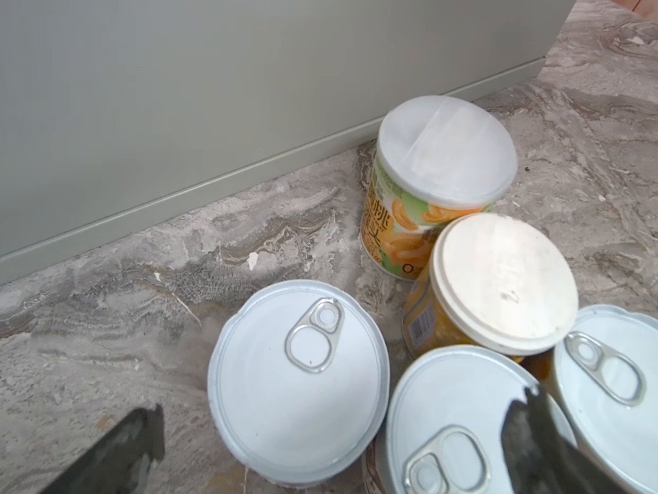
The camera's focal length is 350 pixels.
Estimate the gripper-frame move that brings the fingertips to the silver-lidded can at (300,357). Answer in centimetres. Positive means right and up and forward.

(-1.0, -2.9, 5.0)

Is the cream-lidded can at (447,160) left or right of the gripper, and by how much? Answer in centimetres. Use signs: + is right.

6.5

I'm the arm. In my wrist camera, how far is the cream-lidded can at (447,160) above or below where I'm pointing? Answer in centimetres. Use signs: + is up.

3.1

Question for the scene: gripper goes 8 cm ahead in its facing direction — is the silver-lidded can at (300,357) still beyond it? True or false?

false

